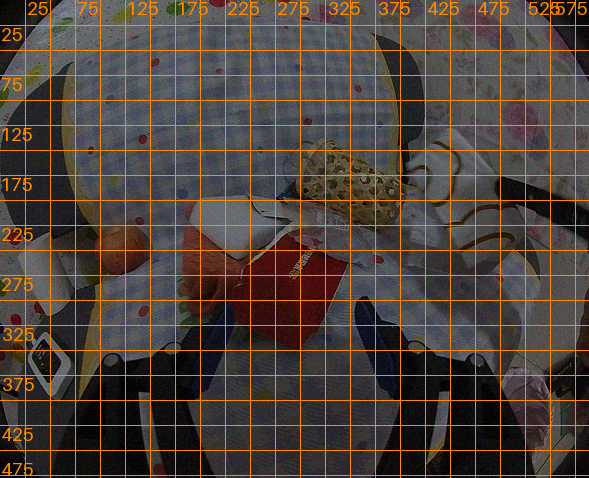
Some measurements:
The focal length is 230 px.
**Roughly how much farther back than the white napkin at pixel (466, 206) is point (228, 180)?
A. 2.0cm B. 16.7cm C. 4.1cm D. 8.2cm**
B.

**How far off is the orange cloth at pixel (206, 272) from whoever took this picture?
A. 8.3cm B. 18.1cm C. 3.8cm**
B.

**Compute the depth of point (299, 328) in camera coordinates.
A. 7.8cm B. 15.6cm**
B.

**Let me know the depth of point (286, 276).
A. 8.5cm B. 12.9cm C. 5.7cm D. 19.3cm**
D.

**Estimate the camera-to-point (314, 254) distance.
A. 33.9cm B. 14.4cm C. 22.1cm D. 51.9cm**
C.

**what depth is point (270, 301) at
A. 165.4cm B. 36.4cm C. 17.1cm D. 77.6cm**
C.

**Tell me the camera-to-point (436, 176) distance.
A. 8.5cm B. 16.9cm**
B.

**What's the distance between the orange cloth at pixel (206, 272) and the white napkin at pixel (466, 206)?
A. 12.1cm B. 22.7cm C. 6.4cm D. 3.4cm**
B.

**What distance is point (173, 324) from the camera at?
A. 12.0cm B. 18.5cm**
B.

